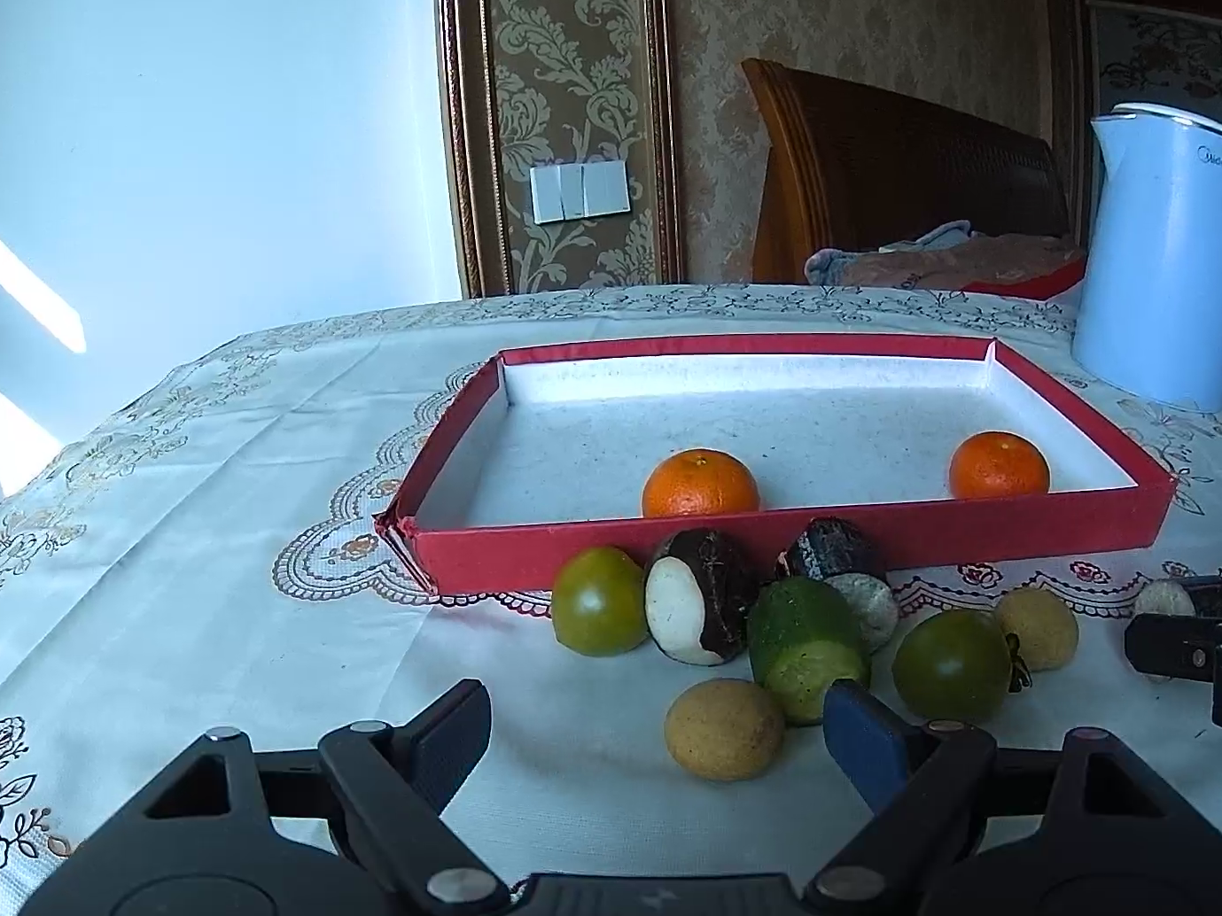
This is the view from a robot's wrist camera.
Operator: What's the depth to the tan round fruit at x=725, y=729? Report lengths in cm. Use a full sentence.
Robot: The tan round fruit at x=725, y=729 appears at a camera distance of 16.0 cm.
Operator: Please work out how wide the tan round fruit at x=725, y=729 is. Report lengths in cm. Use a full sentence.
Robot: The true width of the tan round fruit at x=725, y=729 is 3.2 cm.
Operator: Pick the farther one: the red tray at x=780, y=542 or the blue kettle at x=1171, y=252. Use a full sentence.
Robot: Between the red tray at x=780, y=542 and the blue kettle at x=1171, y=252, the greater distance from the camera belongs to the blue kettle.
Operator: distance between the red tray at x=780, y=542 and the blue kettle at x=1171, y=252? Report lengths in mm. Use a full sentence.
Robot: The red tray at x=780, y=542 and the blue kettle at x=1171, y=252 are 420 mm apart.
